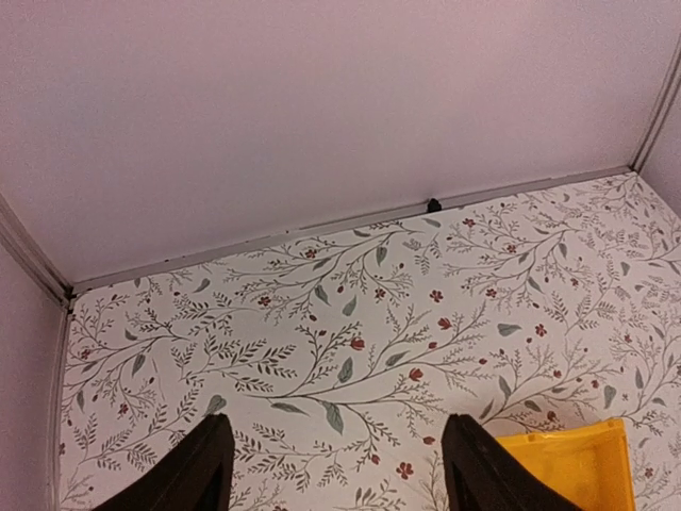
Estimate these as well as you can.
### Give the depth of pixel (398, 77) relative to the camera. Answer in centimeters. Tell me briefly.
Pixel (398, 77) has a depth from the camera of 40 centimeters.

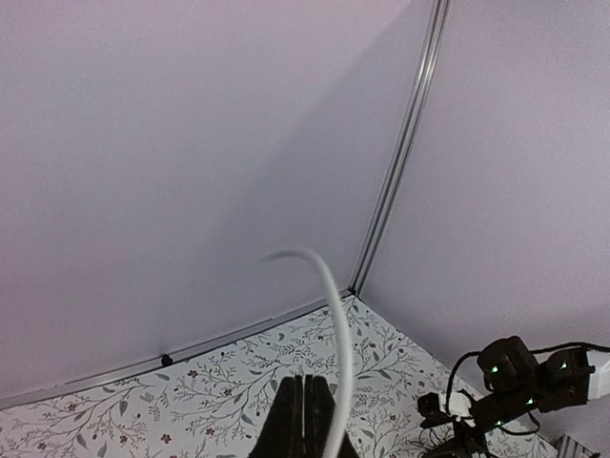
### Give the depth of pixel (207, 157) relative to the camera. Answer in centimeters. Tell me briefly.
Pixel (207, 157) has a depth from the camera of 46 centimeters.

